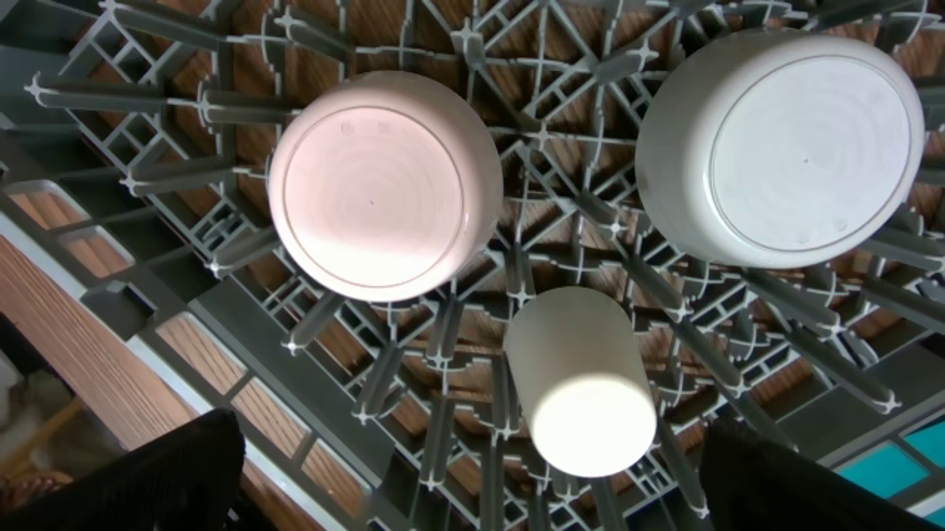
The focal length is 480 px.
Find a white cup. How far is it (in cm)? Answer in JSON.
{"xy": [582, 391], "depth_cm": 21.1}
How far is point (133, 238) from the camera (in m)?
0.28
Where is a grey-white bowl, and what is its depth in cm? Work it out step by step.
Pixel: (799, 140)
Opposite edges: (779, 31), (779, 267)
Size in the image = 267 - 31 = 236 px
Actual size ~ 10.2 cm
Depth = focal length * actual size / size in the image = 480 * 10.2 / 236 = 20.7 cm
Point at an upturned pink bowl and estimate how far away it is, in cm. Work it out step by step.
Pixel: (383, 186)
Opposite edges: (324, 95), (447, 280)
Size in the image = sqrt((447 - 324)**2 + (280 - 95)**2) = 222 px
Actual size ~ 9.7 cm
Depth = focal length * actual size / size in the image = 480 * 9.7 / 222 = 21.0 cm
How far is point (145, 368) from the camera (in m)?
0.35
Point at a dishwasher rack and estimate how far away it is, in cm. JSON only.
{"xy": [561, 89], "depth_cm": 27.5}
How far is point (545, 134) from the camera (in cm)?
27.9
